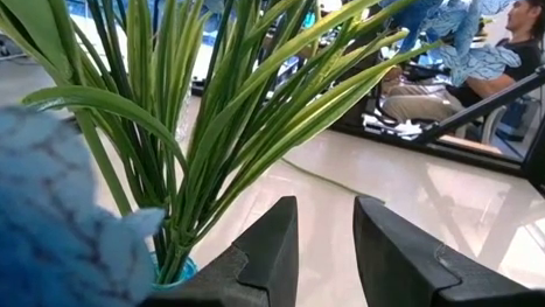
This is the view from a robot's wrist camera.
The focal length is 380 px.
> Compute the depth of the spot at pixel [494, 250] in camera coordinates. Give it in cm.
45.7 centimetres
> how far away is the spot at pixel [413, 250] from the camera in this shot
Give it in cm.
7.1 centimetres
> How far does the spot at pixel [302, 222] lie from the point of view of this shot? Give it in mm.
453 millimetres
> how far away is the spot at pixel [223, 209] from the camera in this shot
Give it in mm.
160 millimetres
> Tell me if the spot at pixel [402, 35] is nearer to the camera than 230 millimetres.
yep
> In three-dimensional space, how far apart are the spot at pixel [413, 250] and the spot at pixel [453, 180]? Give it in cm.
63.3 centimetres
